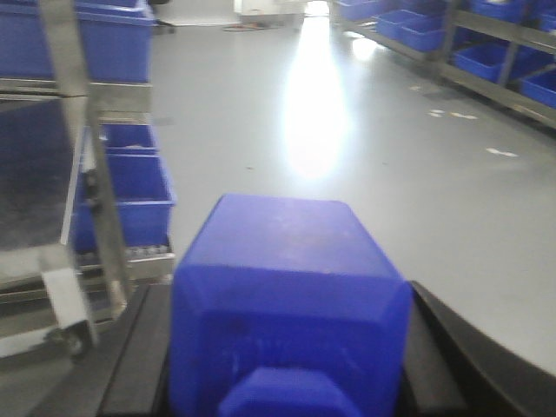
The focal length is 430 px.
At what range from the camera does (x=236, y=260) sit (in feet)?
0.26

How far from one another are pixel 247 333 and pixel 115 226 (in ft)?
3.65

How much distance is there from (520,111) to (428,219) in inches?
58.70

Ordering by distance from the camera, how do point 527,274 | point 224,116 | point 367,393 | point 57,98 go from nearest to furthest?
point 367,393 < point 57,98 < point 527,274 < point 224,116

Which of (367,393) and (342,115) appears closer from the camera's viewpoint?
(367,393)

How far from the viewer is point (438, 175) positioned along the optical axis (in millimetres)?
2143

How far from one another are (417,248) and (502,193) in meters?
0.63

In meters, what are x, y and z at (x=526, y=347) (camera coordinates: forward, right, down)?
(1.269, 0.726, 0.453)

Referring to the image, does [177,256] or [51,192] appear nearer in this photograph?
[51,192]

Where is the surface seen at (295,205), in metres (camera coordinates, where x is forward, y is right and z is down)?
(0.108, 0.005, 0.003)

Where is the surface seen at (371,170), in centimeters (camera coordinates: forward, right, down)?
(219.2, 47.7, -11.5)

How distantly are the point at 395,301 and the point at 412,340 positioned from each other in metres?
0.02

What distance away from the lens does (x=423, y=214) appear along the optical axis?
1.84 metres

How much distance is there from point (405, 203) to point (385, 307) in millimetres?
1926

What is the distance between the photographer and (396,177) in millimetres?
2123

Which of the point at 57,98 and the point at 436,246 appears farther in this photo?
the point at 436,246

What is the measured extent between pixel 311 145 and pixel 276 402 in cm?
243.0

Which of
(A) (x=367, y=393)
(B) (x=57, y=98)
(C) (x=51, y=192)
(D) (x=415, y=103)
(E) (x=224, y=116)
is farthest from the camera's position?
(D) (x=415, y=103)

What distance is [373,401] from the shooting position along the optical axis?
7.5 cm

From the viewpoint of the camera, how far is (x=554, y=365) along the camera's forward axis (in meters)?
1.22

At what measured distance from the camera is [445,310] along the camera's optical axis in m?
0.10

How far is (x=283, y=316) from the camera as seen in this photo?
7.1 centimetres

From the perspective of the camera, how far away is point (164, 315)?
0.306ft
